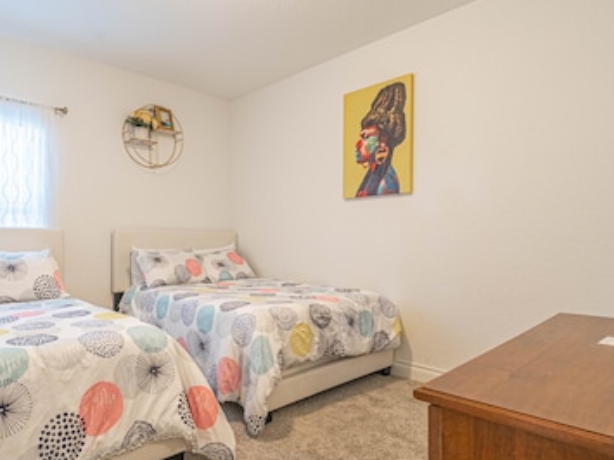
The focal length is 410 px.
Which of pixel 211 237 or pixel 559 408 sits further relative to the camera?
pixel 211 237

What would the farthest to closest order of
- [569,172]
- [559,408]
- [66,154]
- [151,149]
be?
[151,149] > [66,154] > [569,172] > [559,408]

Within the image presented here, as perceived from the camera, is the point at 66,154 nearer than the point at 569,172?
No

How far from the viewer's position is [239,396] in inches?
81.7

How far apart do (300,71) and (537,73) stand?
1809mm

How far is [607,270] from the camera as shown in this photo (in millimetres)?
2311

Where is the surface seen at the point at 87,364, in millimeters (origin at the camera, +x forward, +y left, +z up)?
(1354, 807, -489)

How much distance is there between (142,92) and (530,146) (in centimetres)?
294

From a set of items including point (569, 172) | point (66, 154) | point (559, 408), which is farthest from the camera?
point (66, 154)

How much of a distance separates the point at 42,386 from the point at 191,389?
610 millimetres

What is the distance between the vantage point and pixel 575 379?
0.85m

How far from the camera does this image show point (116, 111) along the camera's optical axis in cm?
327

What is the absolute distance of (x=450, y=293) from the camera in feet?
9.12

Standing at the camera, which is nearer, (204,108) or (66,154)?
(66,154)

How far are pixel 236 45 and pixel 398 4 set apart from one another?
1153 mm

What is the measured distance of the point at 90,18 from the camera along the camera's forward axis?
8.20ft

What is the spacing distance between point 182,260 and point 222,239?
31.1 inches

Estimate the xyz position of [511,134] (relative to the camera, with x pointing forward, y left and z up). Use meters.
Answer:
(2.60, -1.12, 0.55)

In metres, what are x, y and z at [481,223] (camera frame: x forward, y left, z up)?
(2.67, -1.00, 0.03)

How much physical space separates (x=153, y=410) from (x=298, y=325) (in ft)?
3.04

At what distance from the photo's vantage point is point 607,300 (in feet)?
7.57

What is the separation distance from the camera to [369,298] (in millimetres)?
2786

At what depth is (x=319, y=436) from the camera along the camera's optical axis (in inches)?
79.9
